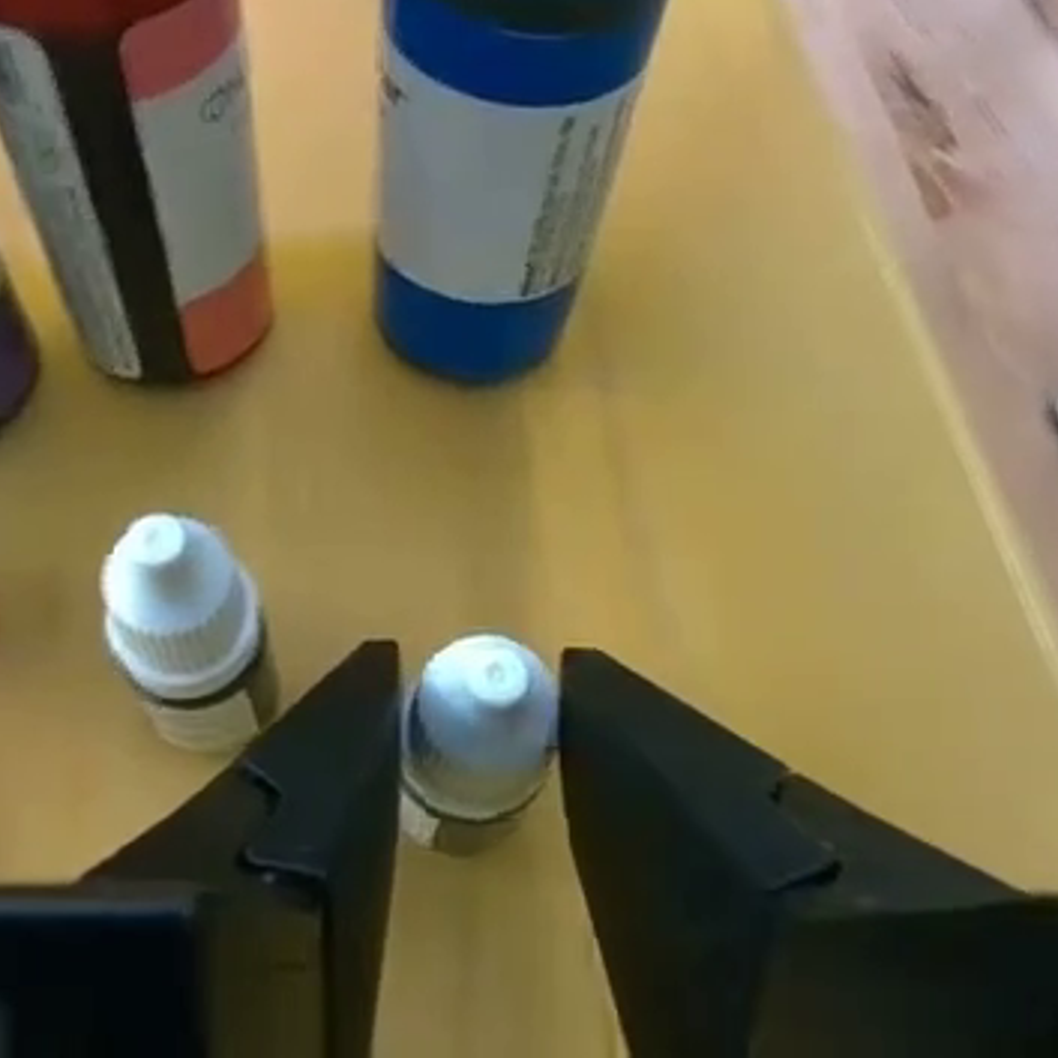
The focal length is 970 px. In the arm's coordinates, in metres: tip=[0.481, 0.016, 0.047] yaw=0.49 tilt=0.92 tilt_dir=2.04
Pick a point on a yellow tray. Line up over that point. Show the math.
Yellow tray: pixel (759, 579)
Where the gripper would land: (499, 697)
Offset right in the image ≈ 0.046 m
Offset up in the image ≈ 0.033 m
Image right, in the arm's axes = (cos(yaw), sin(yaw)) = (cos(0.49), sin(0.49)) = (0.882, 0.471)
Image up, in the arm's axes = (-sin(yaw), cos(yaw)) = (-0.471, 0.882)
Move = offset right × image right + offset up × image up = 0.046 × (0.882, 0.471) + 0.033 × (-0.471, 0.882) = (0.025, 0.051) m
Target = tip + move = (0.481, 0.016) + (0.025, 0.051) = (0.506, 0.067) m
Length of the move = √(0.025² + 0.051²) = 0.057 m
Already lined up (within 0.02 m)? 0.057 ≥ 0.02, so no
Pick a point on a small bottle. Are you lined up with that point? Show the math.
Small bottle: pixel (475, 738)
Where the gripper would land: (499, 697)
Offset right in the image ≈ -0.004 m
Offset up in the image ≈ -0.008 m
Image right, in the arm's axes = (cos(yaw), sin(yaw)) = (cos(0.49), sin(0.49)) = (0.882, 0.471)
Image up, in the arm's axes = (-sin(yaw), cos(yaw)) = (-0.471, 0.882)
Move = offset right × image right + offset up × image up = -0.004 × (0.882, 0.471) + (-0.008) × (-0.471, 0.882) = (0.000, -0.009) m
Target = tip + move = (0.481, 0.016) + (0.000, -0.009) = (0.481, 0.007) m
Length of the move = √(0.000² + (-0.009)²) = 0.009 m
Lined up (within 0.02 m)? 0.009 < 0.02, so yes
